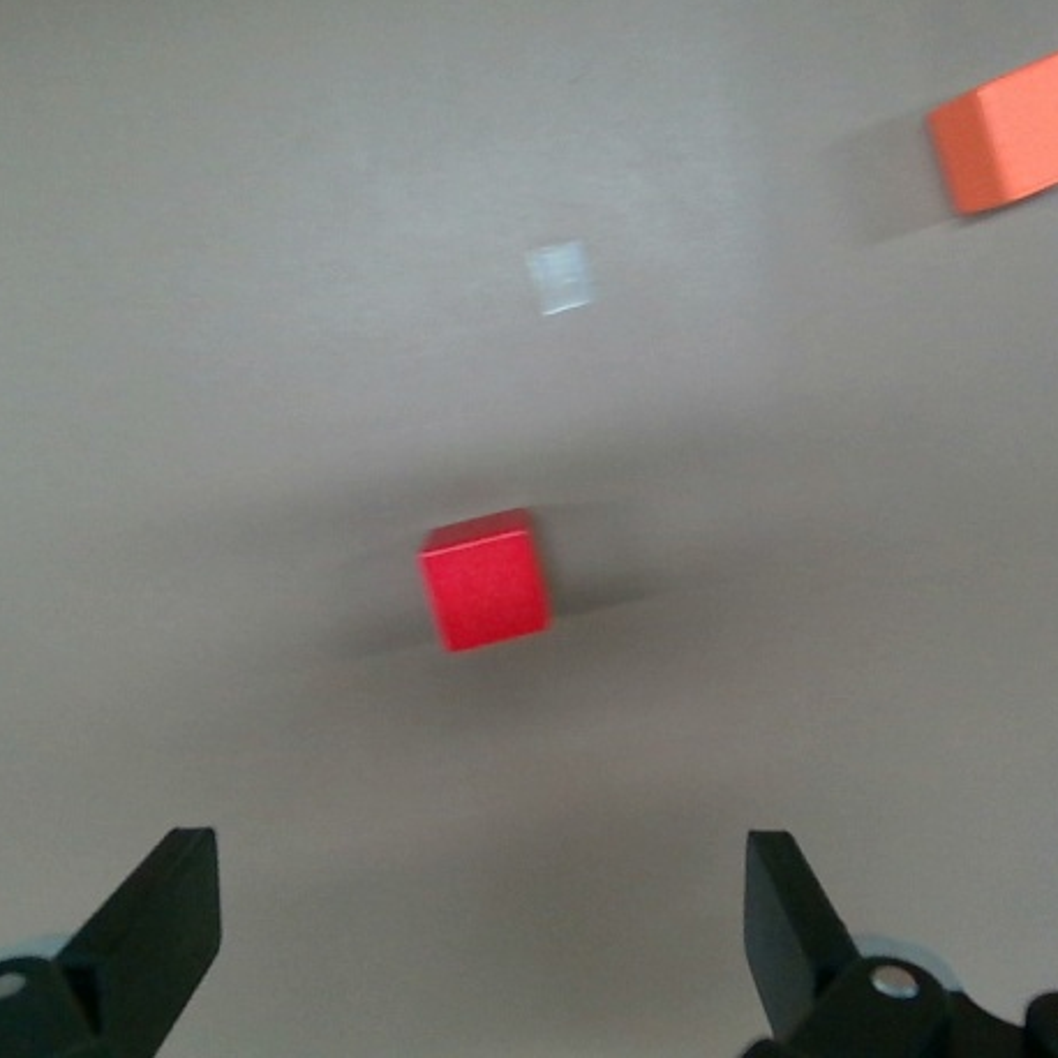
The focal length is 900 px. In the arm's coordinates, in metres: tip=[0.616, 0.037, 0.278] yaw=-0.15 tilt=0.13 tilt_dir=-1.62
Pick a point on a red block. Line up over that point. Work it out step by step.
Red block: at (479, 562)
Where the gripper would land: (510, 536)
Gap right in the picture ≈ -0.014 m
Gap up in the picture ≈ -0.011 m
Picture right, in the arm's axes = (cos(yaw), sin(yaw)) = (cos(-0.15), sin(-0.15)) = (0.989, -0.149)
Picture up, in the arm's axes = (-sin(yaw), cos(yaw)) = (0.149, 0.989)
Move = gap right · picture right + gap up · picture up = -0.014 · (0.989, -0.149) + (-0.011) · (0.149, 0.989) = (-0.015, -0.009) m
Goal = tip + move = (0.616, 0.037) + (-0.015, -0.009) = (0.601, 0.028) m
Length of the move = √((-0.015)² + (-0.009)²) = 0.017 m
Lined up to begin with (within 0.02 m)? 0.017 < 0.02, so yes
